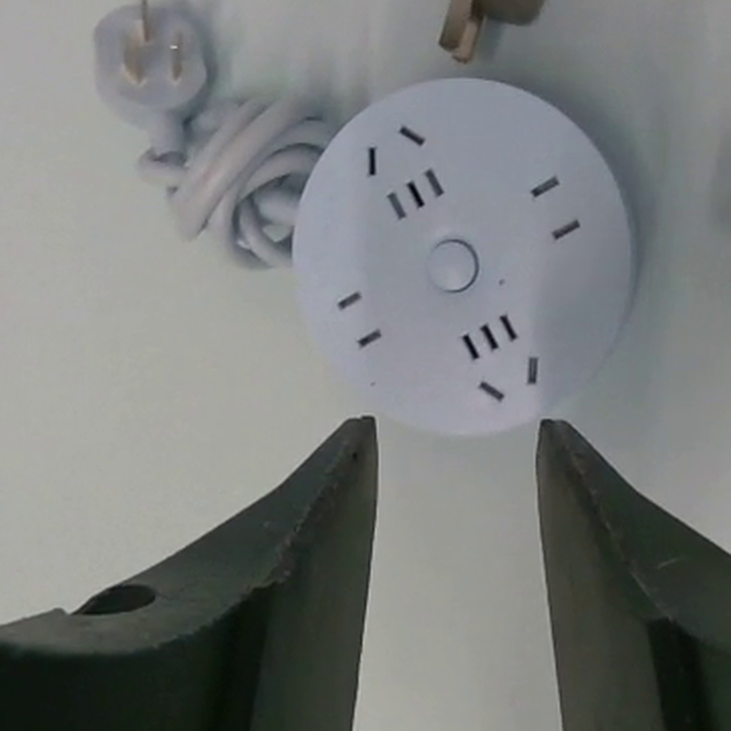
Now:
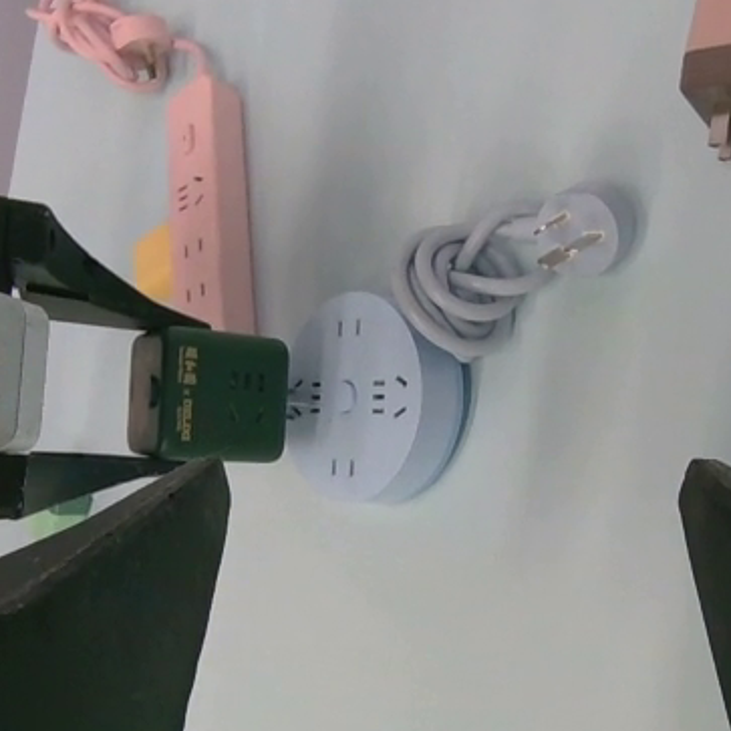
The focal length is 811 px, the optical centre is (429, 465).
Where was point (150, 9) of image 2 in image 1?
out of view
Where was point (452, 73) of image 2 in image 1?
out of view
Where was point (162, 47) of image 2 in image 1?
out of view
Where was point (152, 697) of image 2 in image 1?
on the gripper
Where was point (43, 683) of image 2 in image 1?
on the gripper
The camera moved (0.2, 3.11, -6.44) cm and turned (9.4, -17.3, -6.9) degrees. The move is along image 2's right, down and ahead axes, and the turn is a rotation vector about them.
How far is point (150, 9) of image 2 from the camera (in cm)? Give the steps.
In image 1: out of view, so can't triangulate
Estimated depth ≈ 60.2 cm
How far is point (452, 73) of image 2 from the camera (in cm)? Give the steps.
In image 1: out of view, so can't triangulate
Estimated depth ≈ 41.2 cm
